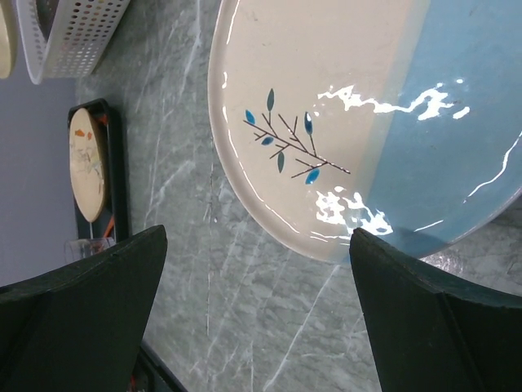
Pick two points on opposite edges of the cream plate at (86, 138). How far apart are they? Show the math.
Real span ~ 19.8 cm
Opposite edges: (85, 109), (90, 221)
Apparent span = sqrt((90 - 85)**2 + (221 - 109)**2) = 112 px
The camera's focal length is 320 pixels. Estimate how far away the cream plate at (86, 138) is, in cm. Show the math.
Distance from the camera = focal length * real span / apparent span = 320 * 19.8 / 112 = 56.6 cm
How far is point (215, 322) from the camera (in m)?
0.362
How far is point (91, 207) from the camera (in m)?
0.573
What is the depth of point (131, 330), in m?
0.113
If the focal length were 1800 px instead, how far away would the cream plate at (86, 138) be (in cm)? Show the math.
Distance from the camera = focal length * real span / apparent span = 1800 * 19.8 / 112 = 318.2 cm
